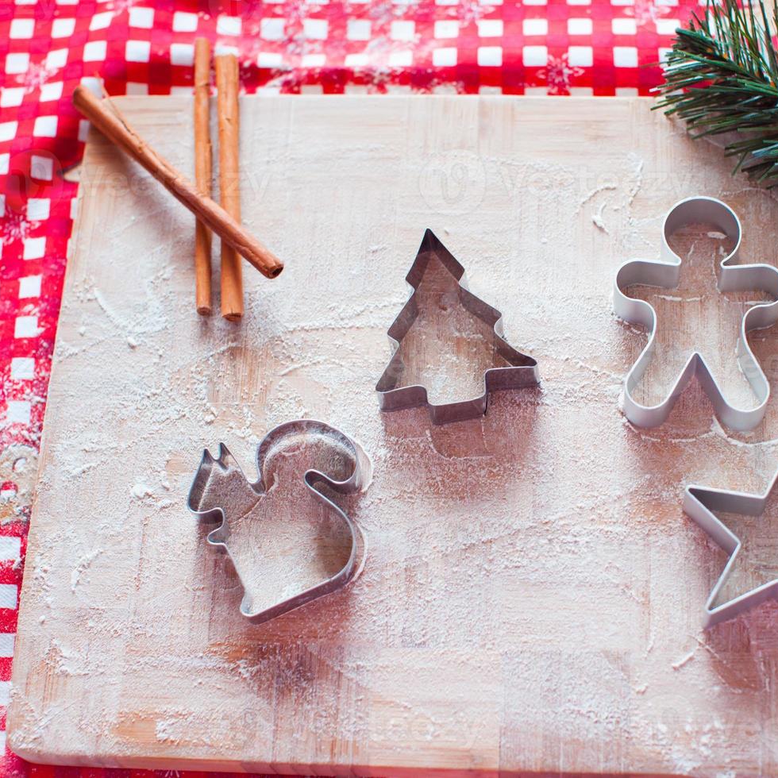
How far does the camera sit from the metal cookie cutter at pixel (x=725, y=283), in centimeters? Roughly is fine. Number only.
45
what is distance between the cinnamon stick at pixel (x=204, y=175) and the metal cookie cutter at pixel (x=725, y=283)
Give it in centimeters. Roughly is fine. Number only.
16
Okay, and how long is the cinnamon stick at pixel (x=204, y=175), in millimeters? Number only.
85
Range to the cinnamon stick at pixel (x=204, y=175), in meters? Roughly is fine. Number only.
0.47
